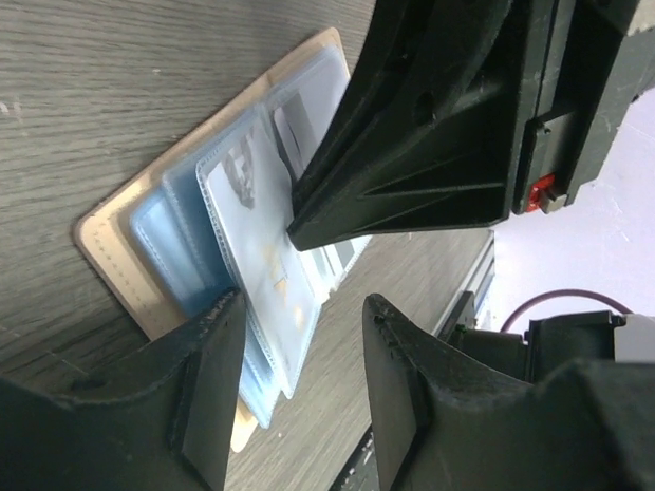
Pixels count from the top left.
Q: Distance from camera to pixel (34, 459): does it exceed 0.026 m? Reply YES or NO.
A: YES.
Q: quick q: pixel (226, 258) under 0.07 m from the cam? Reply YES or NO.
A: NO.
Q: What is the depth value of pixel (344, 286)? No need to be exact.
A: 0.25 m.
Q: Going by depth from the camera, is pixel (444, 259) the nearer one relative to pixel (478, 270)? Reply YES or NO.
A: YES.
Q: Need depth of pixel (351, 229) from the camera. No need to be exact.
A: 0.17 m.
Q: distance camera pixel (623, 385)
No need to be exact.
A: 0.03 m.
